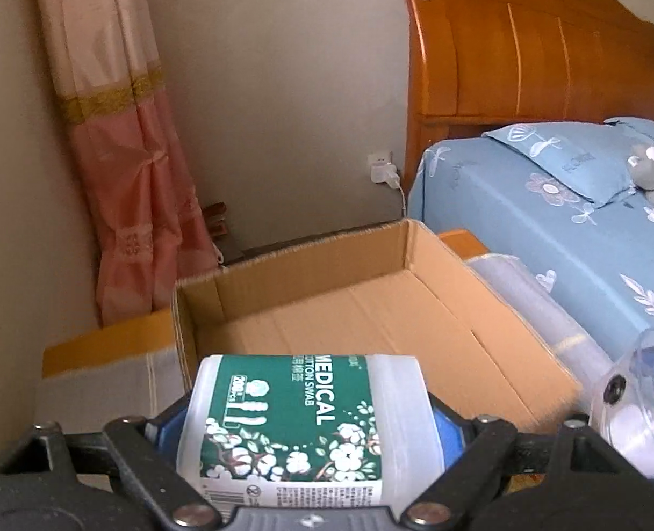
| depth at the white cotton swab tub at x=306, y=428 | 4.1 in |
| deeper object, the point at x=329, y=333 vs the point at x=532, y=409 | the point at x=329, y=333 |
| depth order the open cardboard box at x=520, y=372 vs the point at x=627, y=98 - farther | the point at x=627, y=98 |
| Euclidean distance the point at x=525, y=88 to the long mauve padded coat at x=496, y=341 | long mauve padded coat not visible |
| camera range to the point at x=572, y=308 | 26.6 in |
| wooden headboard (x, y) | x=531, y=50 |
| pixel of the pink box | no pink box in this image |
